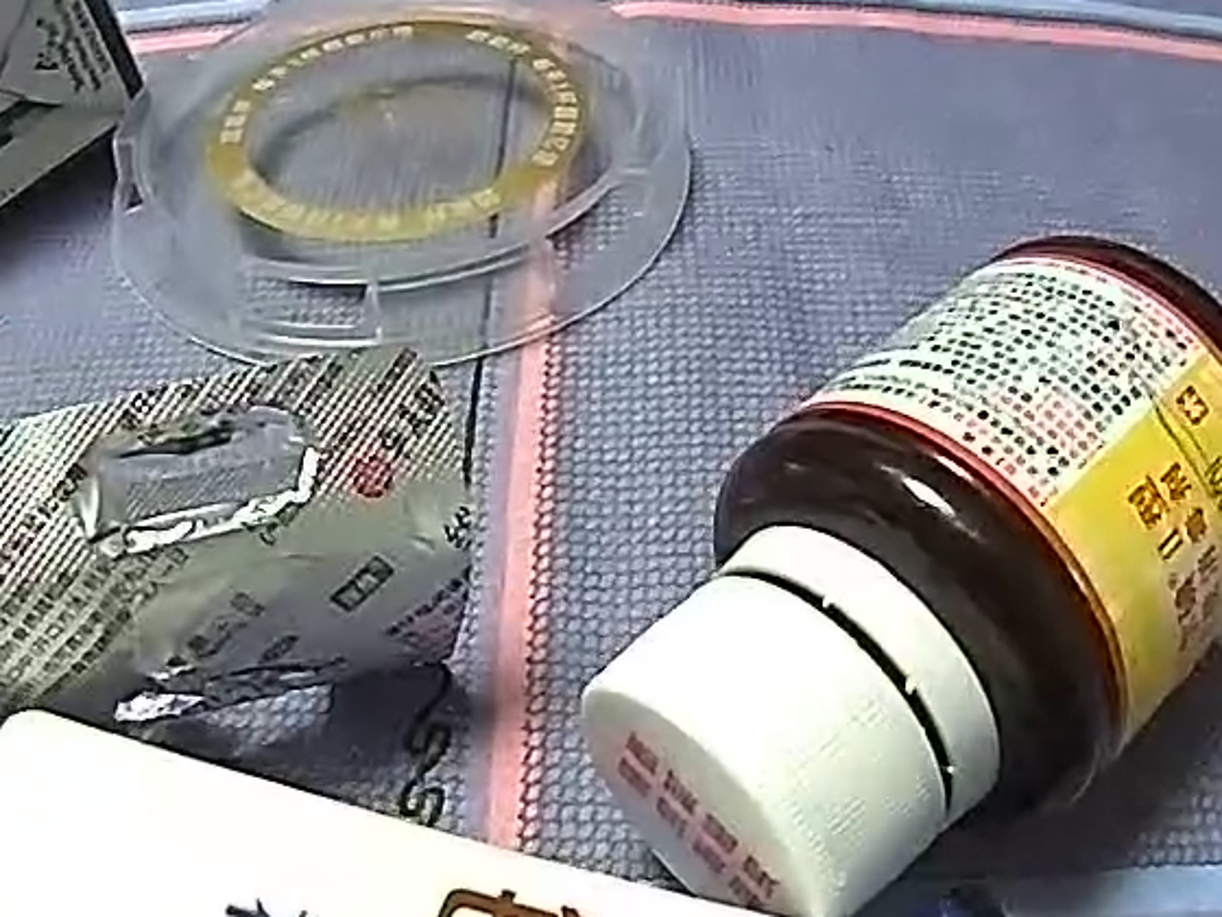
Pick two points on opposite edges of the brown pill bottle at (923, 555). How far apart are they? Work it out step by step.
True size: about 4.1 cm
Edges: (805, 400), (1093, 776)
Apparent size = sqrt((1093 - 805)^2 + (776 - 400)^2) = 474 px
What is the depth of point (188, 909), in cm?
9.0
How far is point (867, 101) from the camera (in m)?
0.203
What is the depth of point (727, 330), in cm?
17.2
